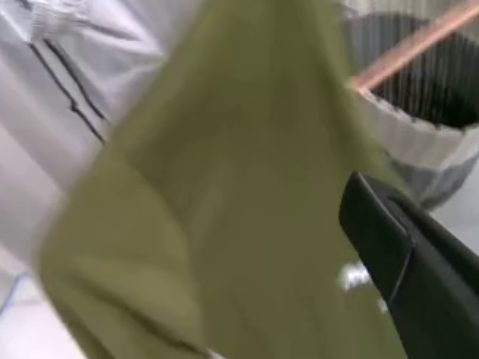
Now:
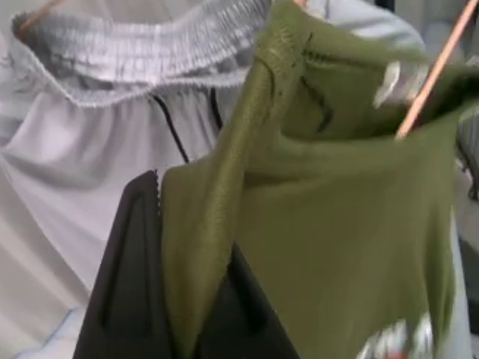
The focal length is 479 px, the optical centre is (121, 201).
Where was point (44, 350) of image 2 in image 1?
[1, 320]
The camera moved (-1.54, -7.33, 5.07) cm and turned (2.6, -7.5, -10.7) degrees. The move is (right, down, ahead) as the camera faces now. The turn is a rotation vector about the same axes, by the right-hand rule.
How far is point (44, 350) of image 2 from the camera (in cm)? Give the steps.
In image 1: (1, 320)
Lens distortion: small
Corrected for the turn = (1, 320) rotated by (-2.6, 7.5, 10.7) degrees = (43, 321)
Parallax in y = 321 − 350 = -29 px
Pixels from centre = 321 − 201 = 120 px
Depth = (focal length × move down − pixels from centre × move ahead) ÷ parallax = (479 × (-7.33) − 120 × 5.07) ÷ (-29) = (-3511.07 − 608.4) ÷ (-29) = -4119.47 ÷ (-29) = 142.1 cm
